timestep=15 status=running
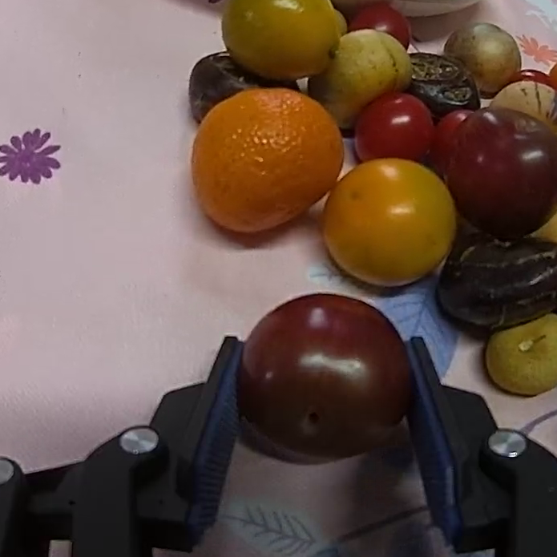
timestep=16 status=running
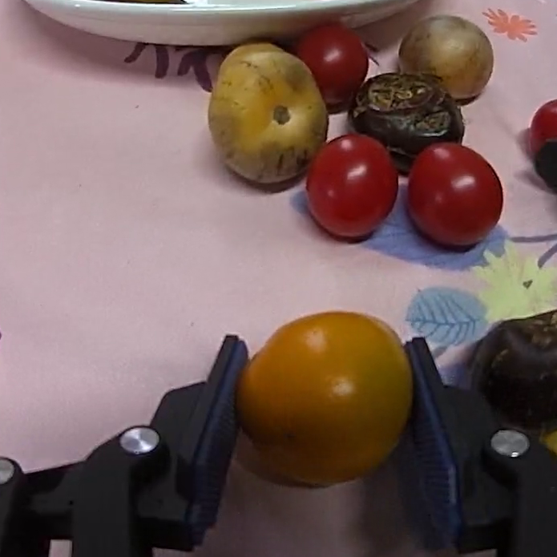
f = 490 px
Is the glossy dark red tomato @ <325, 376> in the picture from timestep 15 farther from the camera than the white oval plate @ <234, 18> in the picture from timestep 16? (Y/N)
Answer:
N
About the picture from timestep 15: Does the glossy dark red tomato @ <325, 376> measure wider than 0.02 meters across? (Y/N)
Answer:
Y
